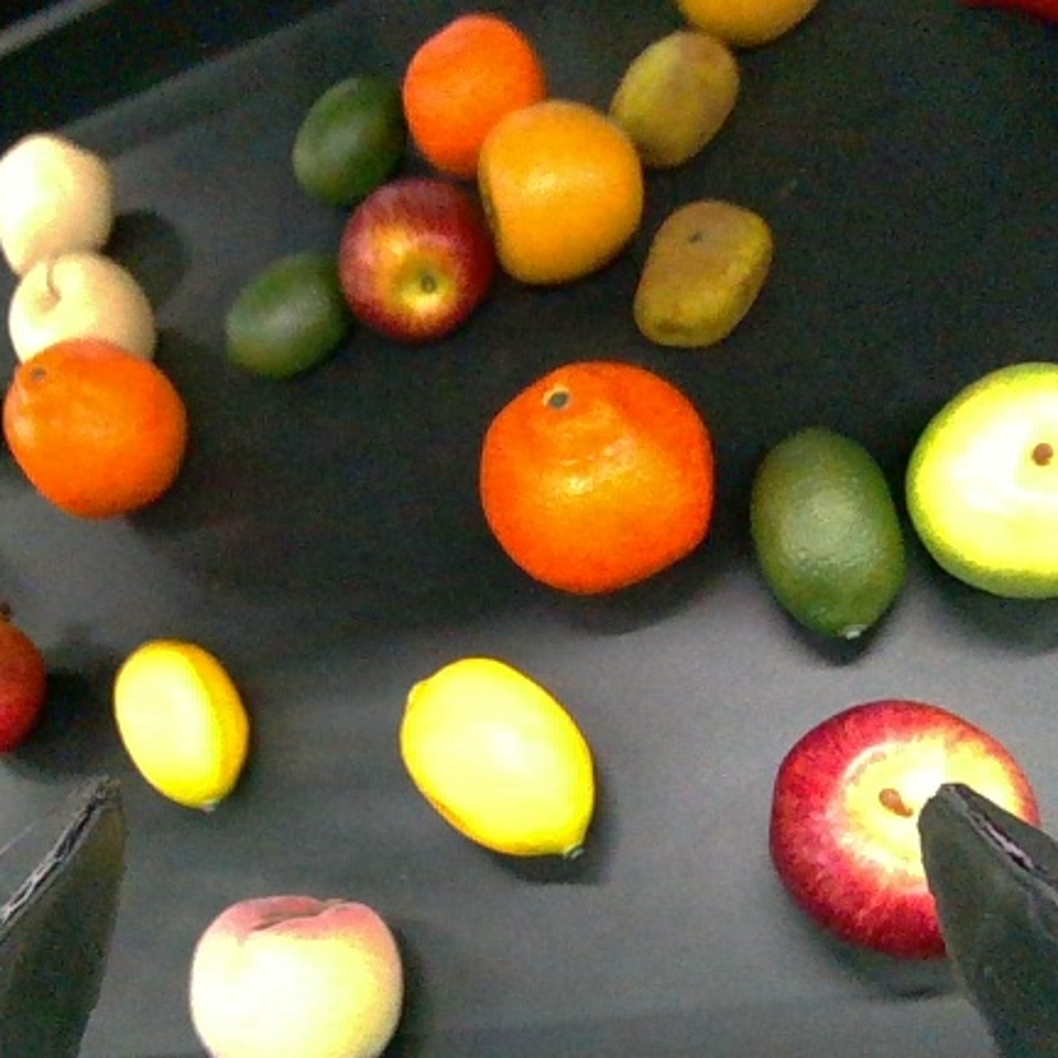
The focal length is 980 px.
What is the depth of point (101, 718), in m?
0.512
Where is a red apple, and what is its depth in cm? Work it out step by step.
Pixel: (858, 777)
Edge pixels: (815, 921), (961, 721)
Apparent size = √((961 − 815)² + (921 − 721)²) = 248 px
Actual size ≈ 8.2 cm
Distance = focal length × actual size / apparent size = 980 × 8.2 / 248 = 32.4 cm
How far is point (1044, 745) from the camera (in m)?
0.335
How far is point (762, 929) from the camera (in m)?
0.350
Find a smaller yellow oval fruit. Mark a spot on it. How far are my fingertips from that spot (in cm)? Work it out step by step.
Where the fingertips would meet: pixel (513, 818), depth ≈ 10.0 cm
Smaller yellow oval fruit: pixel (182, 721), depth ≈ 44.4 cm
Ahead = object depth − fingertip depth = 44.4 − 10.0 = 34.4 cm
Right of the fingertips ≈ -12.4 cm
Down from the fingertips ≈ 3.3 cm
Total distance = √(ahead² + right² + down²) = √(34.4² + (-12.4)² + 3.3²) = 36.7 cm
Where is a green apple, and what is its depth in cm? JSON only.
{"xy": [1042, 478], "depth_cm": 32.1}
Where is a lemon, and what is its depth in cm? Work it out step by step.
Pixel: (498, 757)
Edge pixels: (423, 681), (581, 839)
Apparent size = √((581 − 423)² + (839 − 681)²) = 223 px
Actual size ≈ 9.0 cm
Distance = focal length × actual size / apparent size = 980 × 9.0 / 223 = 39.6 cm
